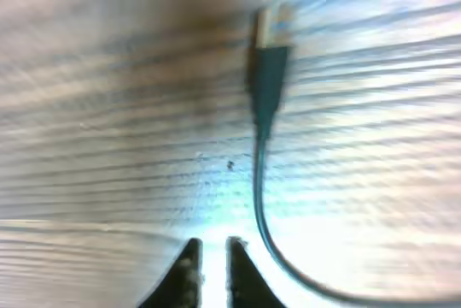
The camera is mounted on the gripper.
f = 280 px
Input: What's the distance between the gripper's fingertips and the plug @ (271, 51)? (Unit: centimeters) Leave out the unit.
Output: 7.8
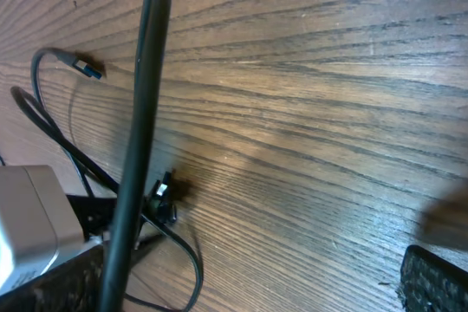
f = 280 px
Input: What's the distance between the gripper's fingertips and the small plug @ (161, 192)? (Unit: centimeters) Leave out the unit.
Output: 10.9
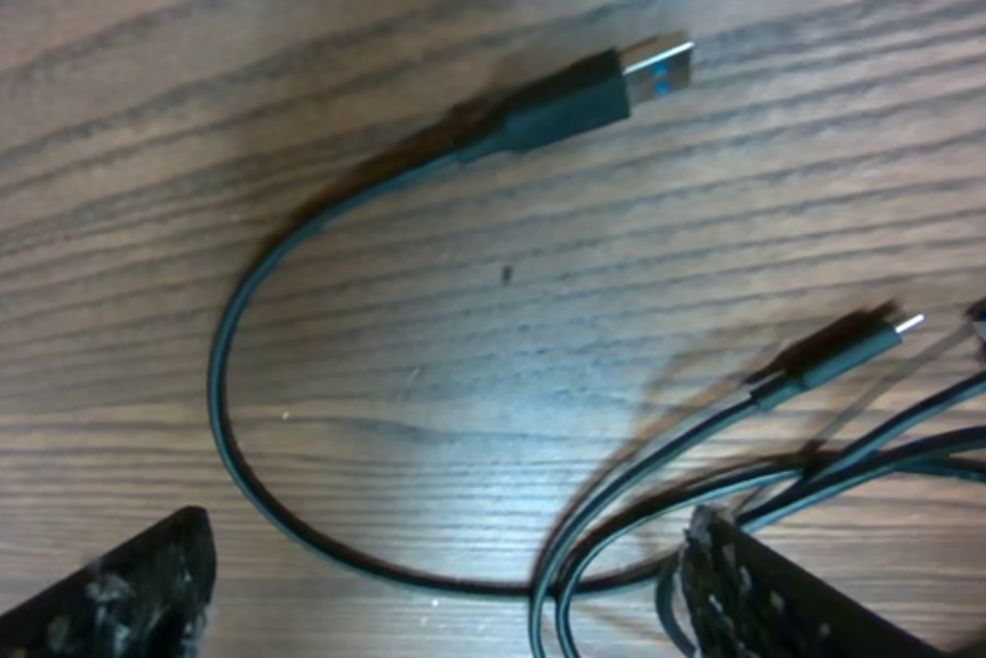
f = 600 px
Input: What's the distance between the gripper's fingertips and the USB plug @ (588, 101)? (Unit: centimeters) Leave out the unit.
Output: 8.7
